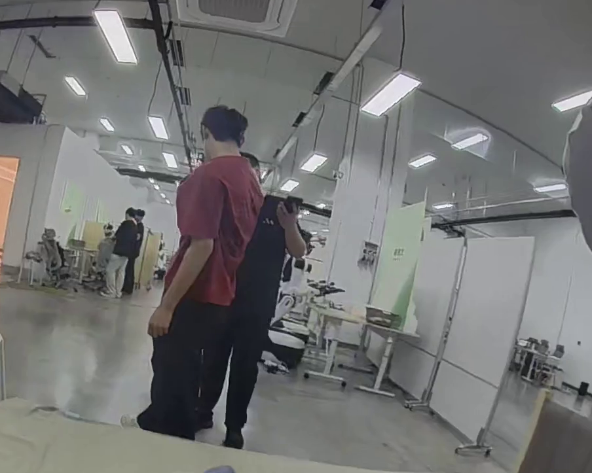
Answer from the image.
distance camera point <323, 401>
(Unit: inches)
125.5 in
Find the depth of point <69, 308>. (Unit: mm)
4456 mm
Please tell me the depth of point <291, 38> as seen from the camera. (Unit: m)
6.462 m
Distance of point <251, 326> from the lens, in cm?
203.5 cm
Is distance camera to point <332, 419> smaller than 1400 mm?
No
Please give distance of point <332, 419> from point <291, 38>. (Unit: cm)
634.1 cm
